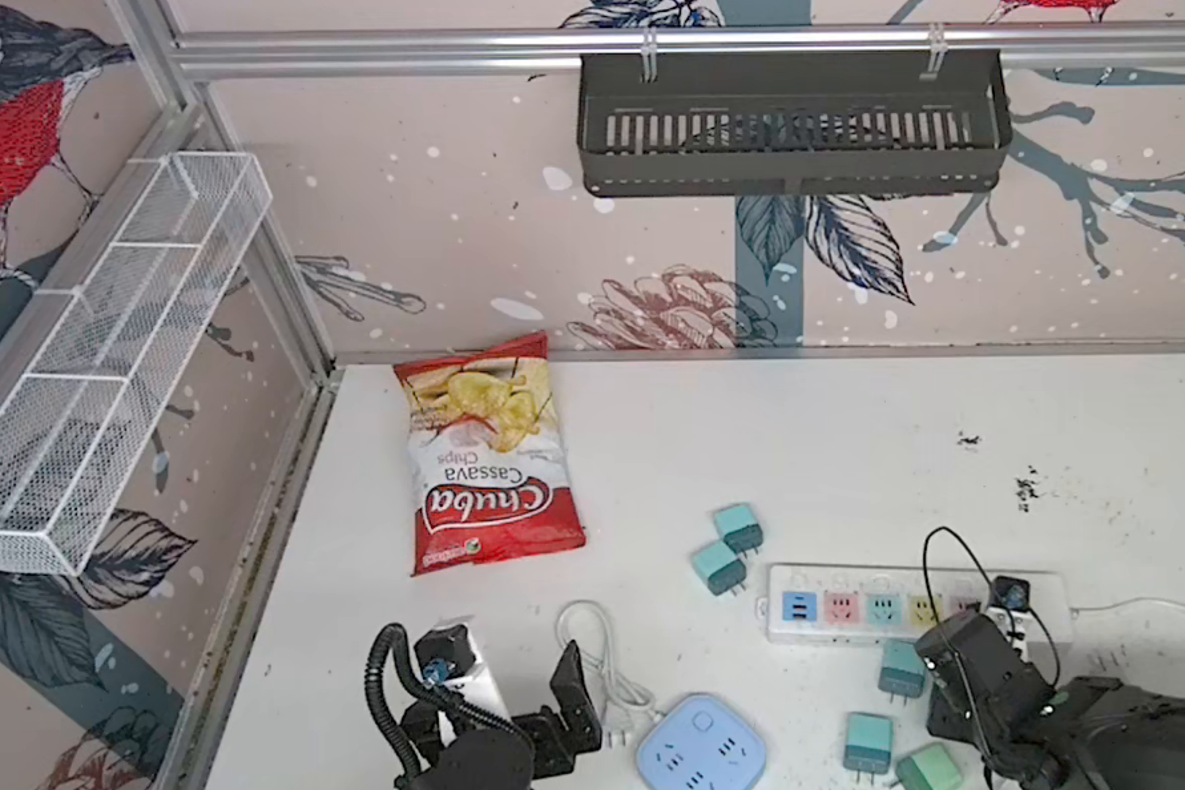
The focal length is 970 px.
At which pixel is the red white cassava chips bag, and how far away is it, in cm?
(491, 480), 106.3 cm
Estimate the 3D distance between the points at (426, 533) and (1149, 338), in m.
0.941
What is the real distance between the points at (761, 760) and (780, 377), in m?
0.508
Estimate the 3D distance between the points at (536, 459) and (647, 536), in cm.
16.2
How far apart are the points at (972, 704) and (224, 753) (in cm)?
69.2
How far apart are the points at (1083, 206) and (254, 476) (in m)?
1.030
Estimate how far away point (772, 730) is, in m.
0.913
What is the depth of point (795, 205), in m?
1.125
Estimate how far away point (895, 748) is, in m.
0.895
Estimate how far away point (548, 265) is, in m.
1.183
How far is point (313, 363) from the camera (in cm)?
125.1
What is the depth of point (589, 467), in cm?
111.7
